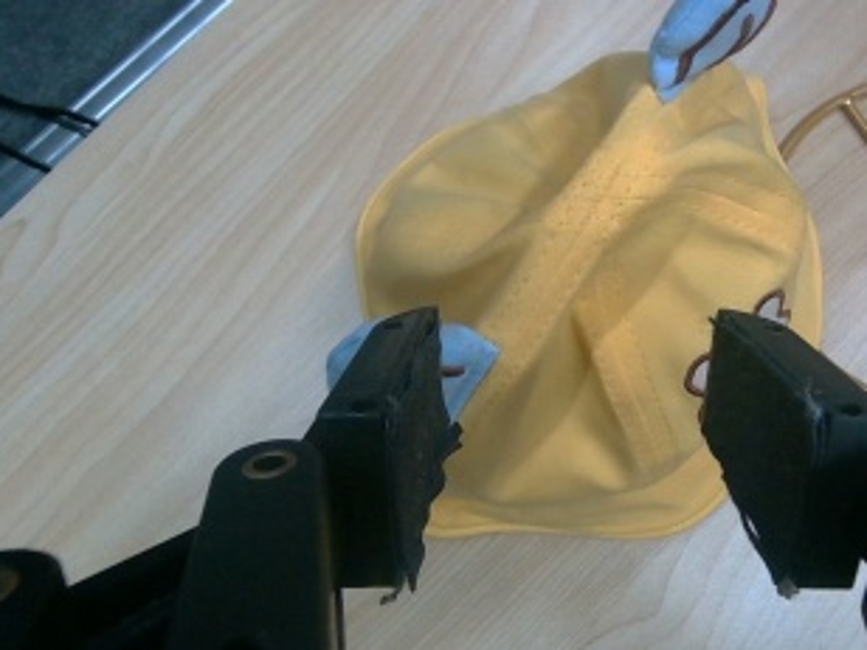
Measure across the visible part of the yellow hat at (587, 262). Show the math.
Real span ≈ 17.2 cm
Edges: (540, 98), (665, 533)
Span in the image = √((665 - 540)² + (533 - 98)²) = 453 px
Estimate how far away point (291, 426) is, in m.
0.277
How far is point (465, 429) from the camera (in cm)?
16.7
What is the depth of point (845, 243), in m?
0.271
